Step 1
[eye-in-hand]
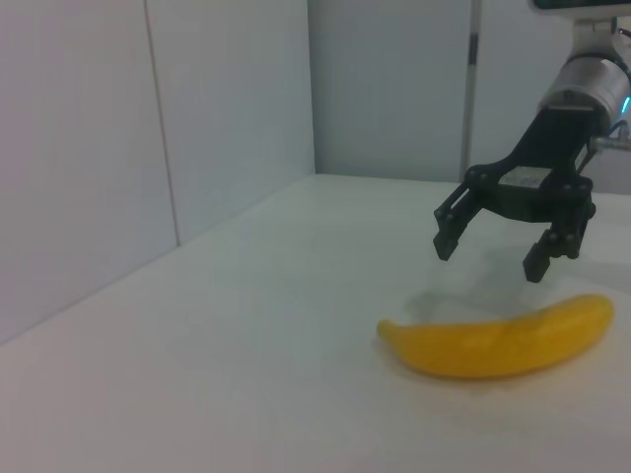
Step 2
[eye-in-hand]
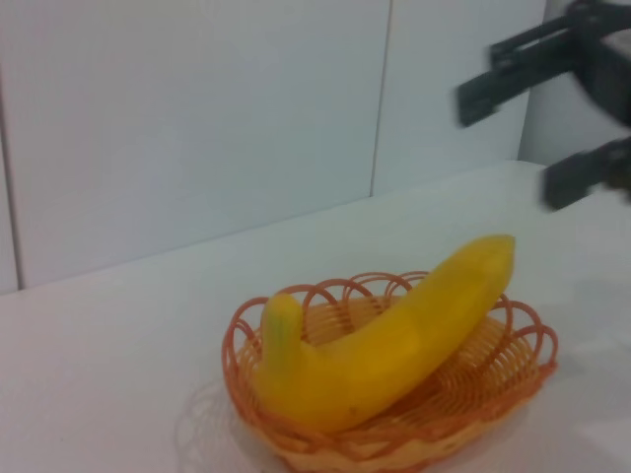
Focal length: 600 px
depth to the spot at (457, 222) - 0.60 m.
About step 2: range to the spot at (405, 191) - 0.70 m.
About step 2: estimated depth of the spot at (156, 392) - 0.32 m.
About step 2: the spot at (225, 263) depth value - 0.48 m.
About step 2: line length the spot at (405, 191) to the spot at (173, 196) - 0.31 m.
